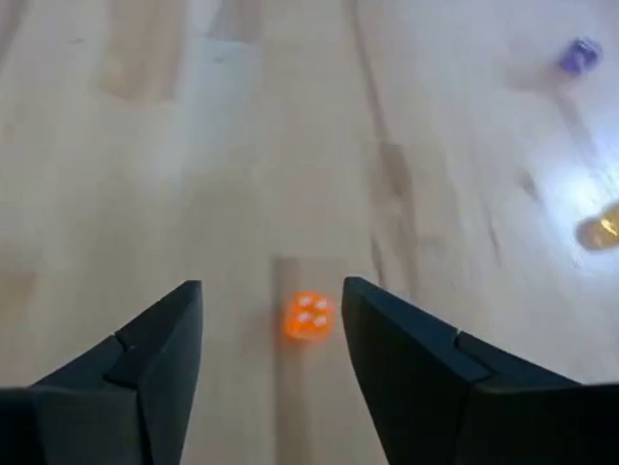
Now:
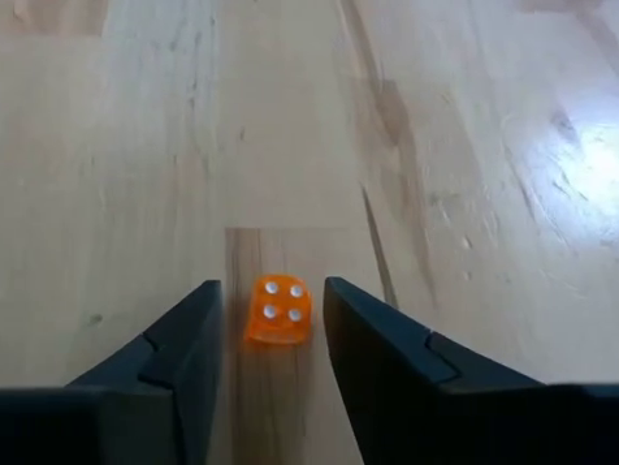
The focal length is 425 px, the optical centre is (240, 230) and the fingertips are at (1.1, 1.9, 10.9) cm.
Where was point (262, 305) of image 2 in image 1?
[297, 314]
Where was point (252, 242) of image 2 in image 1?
[291, 268]
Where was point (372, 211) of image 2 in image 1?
[378, 248]
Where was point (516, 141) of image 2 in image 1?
[491, 198]
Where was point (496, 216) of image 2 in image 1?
[471, 259]
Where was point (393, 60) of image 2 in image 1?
[400, 128]
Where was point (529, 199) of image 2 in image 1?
[498, 247]
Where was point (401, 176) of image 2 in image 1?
[401, 222]
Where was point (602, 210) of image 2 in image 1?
[553, 257]
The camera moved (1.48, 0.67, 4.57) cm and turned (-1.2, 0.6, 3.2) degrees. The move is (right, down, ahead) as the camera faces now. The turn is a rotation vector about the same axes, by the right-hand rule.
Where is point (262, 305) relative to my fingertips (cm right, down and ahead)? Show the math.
In image 1: (297, 314)
Lens distortion: small
Corrected for the turn = (297, 314) rotated by (1.2, -0.6, -3.2) degrees = (297, 302)
Parallax in x = 297 − 262 = 35 px
Pixels from centre = 297 − 240 = 57 px
Depth = (focal length × move right − pixels from centre × move ahead) / parallax = (425 × 1.48 − 57 × 4.57) / 35 = (629 − 260.49) / 35 = 368.51 / 35 = 10.5 cm
Right of the camera = (x − centre x) × depth / focal length = (262 − 240) × 10.5 / 425 = 0.5 cm
Down from the camera = (y − centre y) × depth / focal length = (305 − 230) × 10.5 / 425 = 1.9 cm
From the fingertips = (right, down, depth) − fingertips = (0.5, 1.9, 10.5) − (1.1, 1.9, 10.9) = (-0.6, 0.0, -0.4) cm
If I closed now, would that point be between the fingertips? yes
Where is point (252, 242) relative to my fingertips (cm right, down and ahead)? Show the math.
In image 1: (291, 268)
Lens distortion: small
Corrected for the turn = (291, 268) rotated by (1.2, -0.6, -3.2) degrees = (288, 256)
Parallax in x = 288 − 252 = 36 px
Pixels from centre = 288 − 240 = 48 px
Depth = (focal length × move right − pixels from centre × move ahead) / parallax = (425 × 1.48 − 48 × 4.57) / 36 = (629 − 219.36) / 36 = 409.64 / 36 = 11.4 cm
Right of the camera = (x − centre x) × depth / focal length = (252 − 240) × 11.4 / 425 = 0.3 cm
Down from the camera = (y − centre y) × depth / focal length = (242 − 230) × 11.4 / 425 = 0.3 cm
From the fingertips = (right, down, depth) − fingertips = (0.3, 0.3, 11.4) − (1.1, 1.9, 10.9) = (-0.8, -1.6, 0.5) cm
If I closed now, would that point be between the fingertips? maybe
